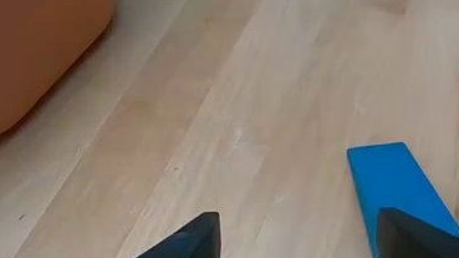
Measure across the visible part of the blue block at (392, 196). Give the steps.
Real span ~ 3.3 cm
Edges: (361, 206), (430, 185)
Apparent span = sqrt((430 - 361)**2 + (206 - 185)**2) = 72 px
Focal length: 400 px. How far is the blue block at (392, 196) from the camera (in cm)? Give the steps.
Distance = focal length * real span / apparent span = 400 * 3.3 / 72 = 18.3 cm
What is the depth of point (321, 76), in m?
0.232
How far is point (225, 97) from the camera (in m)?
0.229
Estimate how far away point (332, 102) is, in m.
0.222
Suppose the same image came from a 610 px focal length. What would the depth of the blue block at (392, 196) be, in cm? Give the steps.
Distance = focal length * real span / apparent span = 610 * 3.3 / 72 = 28.0 cm
